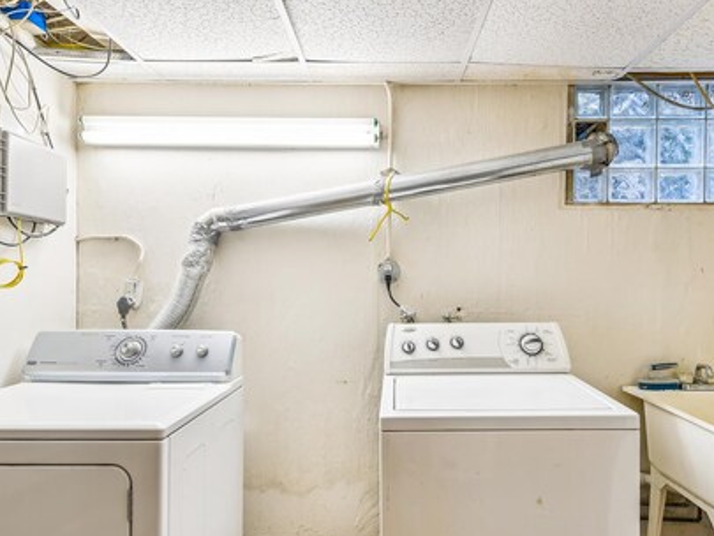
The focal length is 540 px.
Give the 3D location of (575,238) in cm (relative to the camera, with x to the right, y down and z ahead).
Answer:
(94, -12, 226)

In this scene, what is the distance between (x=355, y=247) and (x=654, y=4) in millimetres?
1361

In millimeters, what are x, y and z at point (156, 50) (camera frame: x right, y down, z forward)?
(-723, -789, 2045)

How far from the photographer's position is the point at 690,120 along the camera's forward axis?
2.27 meters

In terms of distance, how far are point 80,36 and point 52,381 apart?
4.18 feet

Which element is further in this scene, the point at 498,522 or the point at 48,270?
the point at 48,270

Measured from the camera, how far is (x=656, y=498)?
198 cm

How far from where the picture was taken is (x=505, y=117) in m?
2.29

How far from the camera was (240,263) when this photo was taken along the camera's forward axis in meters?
2.35

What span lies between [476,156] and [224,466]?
5.12 feet

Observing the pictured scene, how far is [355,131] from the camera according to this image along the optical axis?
7.32 ft

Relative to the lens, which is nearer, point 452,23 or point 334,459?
point 452,23

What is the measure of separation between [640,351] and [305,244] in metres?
1.50

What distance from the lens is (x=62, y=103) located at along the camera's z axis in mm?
2307

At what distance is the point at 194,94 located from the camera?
93.8 inches

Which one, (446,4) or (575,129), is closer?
(446,4)

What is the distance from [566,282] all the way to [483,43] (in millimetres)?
1033

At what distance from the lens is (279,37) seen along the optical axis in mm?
1914

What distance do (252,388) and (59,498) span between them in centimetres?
106

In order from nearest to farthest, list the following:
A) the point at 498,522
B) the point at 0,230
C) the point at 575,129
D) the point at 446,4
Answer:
the point at 498,522
the point at 446,4
the point at 0,230
the point at 575,129

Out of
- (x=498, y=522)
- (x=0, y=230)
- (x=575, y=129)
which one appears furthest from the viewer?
(x=575, y=129)

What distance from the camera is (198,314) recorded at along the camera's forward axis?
2.34m

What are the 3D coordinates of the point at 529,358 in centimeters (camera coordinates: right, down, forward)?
(66, 35, 200)
